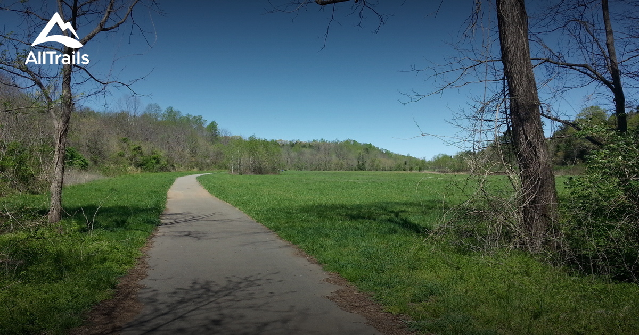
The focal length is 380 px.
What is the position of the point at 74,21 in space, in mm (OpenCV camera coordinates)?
(-5778, -3451, 8992)

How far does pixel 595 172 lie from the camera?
5742mm

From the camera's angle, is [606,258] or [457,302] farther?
[606,258]

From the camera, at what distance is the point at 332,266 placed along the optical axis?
6.62 meters

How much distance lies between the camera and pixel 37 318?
4098 millimetres

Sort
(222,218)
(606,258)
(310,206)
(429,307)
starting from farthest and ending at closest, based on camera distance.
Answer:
(310,206) > (222,218) > (606,258) > (429,307)

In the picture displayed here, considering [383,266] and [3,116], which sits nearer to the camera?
[383,266]

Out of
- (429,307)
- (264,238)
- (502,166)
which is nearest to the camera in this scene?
(429,307)

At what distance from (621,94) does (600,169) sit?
5677 mm

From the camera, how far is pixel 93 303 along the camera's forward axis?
475 cm

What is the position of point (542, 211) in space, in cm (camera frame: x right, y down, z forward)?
(385, 76, 658)

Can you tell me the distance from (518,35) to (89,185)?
25.8 metres

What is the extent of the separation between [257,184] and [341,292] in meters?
26.7

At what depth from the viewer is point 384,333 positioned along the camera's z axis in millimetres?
3934

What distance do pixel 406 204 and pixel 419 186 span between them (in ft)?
50.7

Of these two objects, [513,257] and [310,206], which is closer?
[513,257]

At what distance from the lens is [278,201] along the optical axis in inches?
687

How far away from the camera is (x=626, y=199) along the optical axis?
5.24 metres

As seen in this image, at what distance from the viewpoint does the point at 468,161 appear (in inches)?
285

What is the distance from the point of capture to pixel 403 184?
34.5m

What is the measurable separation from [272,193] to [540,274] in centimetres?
1751

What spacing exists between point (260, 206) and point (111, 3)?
8.72 metres

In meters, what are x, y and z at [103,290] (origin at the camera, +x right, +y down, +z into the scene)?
(-2.97, 1.69, 5.23)
